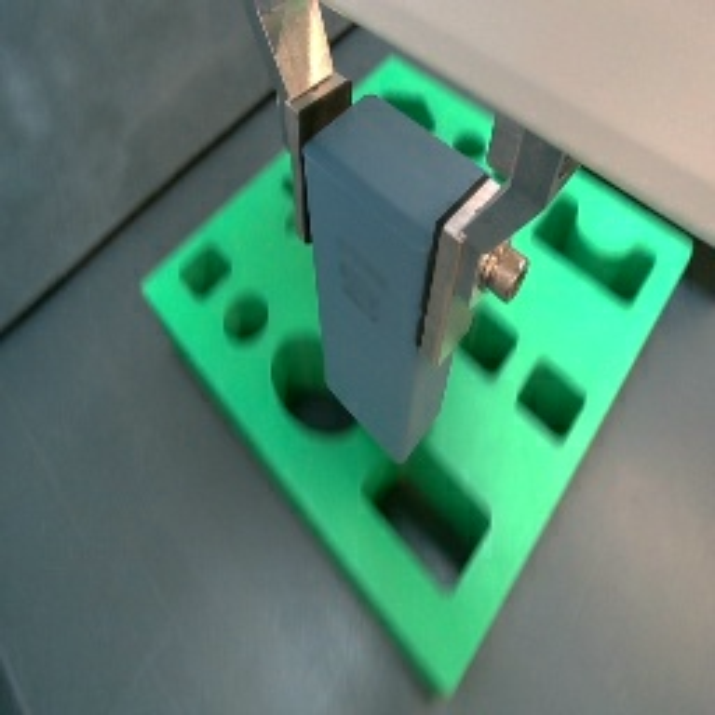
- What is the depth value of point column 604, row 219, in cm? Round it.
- 26 centimeters
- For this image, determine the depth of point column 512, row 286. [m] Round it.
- 0.11 meters
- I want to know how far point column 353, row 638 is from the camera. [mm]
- 221 millimeters
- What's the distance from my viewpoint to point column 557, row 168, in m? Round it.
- 0.09 meters
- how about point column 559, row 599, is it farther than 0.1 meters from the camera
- yes
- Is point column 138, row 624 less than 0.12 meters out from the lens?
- no
